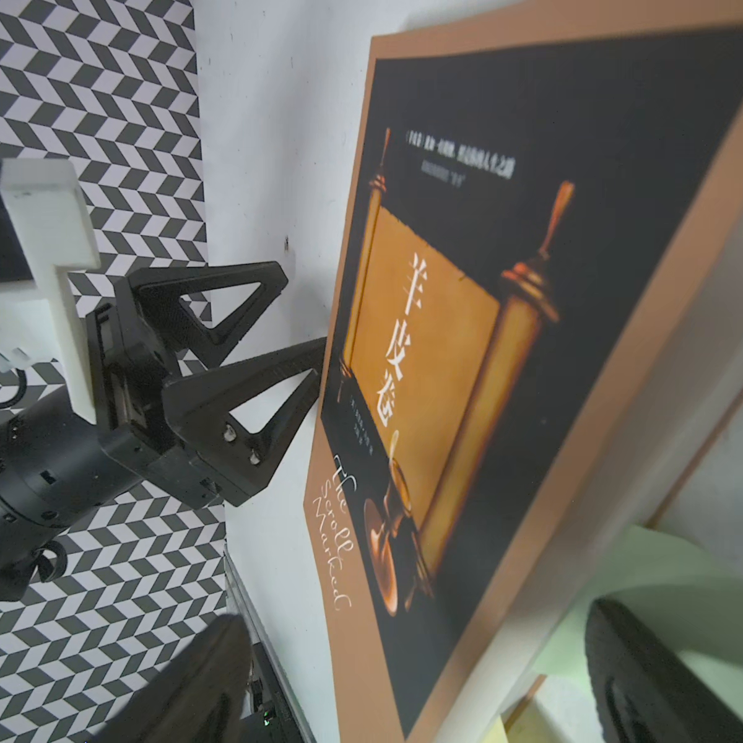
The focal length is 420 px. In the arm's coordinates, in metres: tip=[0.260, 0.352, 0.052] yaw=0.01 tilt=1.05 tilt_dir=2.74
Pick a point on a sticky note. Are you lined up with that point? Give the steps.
Sticky note: pixel (664, 579)
Going straight down, the gripper lands at: (374, 618)
Offset right in the picture ≈ 0.039 m
Offset up in the picture ≈ 0.016 m
Picture right, in the arm's axes = (cos(yaw), sin(yaw)) = (cos(0.01), sin(0.01)) = (1.000, 0.010)
Picture up, in the arm's axes = (-sin(yaw), cos(yaw)) = (-0.010, 1.000)
Move = offset right · picture right + offset up · picture up = 0.039 · (1.000, 0.010) + 0.016 · (-0.010, 1.000) = (0.039, 0.016) m
New position = tip + move = (0.260, 0.352) + (0.039, 0.016) = (0.299, 0.368) m
Distance to move = √(0.039² + 0.016²) = 0.042 m
Lined up (within 0.02 m)? 0.042 ≥ 0.02, so no
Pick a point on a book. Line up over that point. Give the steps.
Book: pixel (504, 321)
Going straight down, the gripper lands at: (374, 618)
Offset right in the picture ≈ 0.017 m
Offset up in the picture ≈ 0.063 m
Picture right, in the arm's axes = (cos(yaw), sin(yaw)) = (cos(0.01), sin(0.01)) = (1.000, 0.010)
Picture up, in the arm's axes = (-sin(yaw), cos(yaw)) = (-0.010, 1.000)
Move = offset right · picture right + offset up · picture up = 0.017 · (1.000, 0.010) + 0.063 · (-0.010, 1.000) = (0.016, 0.063) m
New position = tip + move = (0.260, 0.352) + (0.016, 0.063) = (0.276, 0.415) m
Distance to move = √(0.016² + 0.063²) = 0.065 m
Lined up before the move (within 0.02 m)? 0.065 ≥ 0.02, so no
